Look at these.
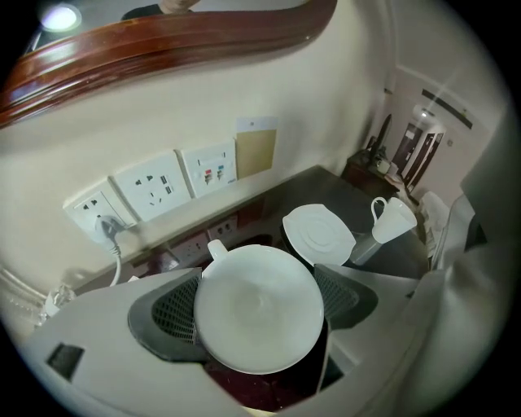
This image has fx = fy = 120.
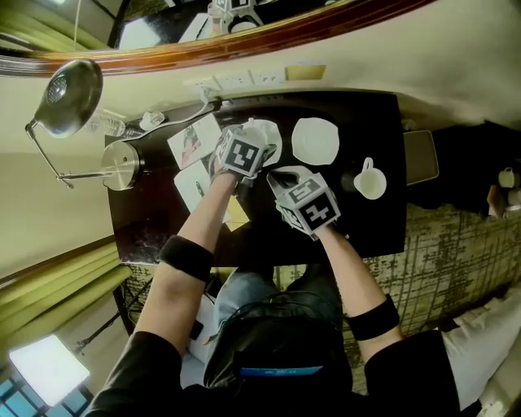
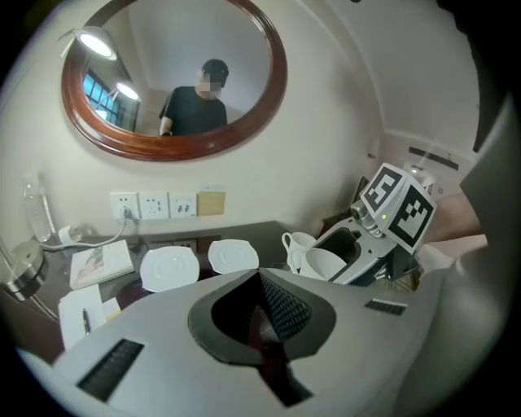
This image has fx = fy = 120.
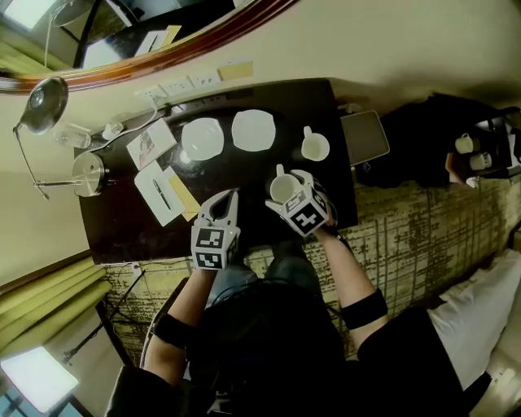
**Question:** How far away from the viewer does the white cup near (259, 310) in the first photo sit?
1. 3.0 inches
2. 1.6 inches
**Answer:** 1

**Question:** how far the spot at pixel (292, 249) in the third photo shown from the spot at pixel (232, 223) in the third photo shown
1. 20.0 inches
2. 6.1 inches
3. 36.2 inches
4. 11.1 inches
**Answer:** 4

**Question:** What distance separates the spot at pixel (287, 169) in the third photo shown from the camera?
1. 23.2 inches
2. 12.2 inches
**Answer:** 1

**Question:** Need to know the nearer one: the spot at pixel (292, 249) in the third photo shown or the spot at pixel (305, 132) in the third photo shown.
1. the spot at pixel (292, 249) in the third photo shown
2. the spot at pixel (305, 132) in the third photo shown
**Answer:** 1

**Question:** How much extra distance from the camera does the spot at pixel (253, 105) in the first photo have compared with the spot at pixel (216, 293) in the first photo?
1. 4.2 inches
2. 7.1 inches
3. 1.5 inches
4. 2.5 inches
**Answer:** 1

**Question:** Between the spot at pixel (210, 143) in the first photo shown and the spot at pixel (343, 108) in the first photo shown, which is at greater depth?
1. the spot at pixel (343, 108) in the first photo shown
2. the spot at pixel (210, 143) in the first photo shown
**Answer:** 1

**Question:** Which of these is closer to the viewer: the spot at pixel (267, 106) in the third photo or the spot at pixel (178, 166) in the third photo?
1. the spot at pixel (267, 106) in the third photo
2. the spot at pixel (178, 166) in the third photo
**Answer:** 2

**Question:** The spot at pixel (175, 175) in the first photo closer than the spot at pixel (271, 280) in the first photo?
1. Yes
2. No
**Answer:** 2

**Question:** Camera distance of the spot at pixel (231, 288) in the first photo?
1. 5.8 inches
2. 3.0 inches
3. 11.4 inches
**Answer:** 2

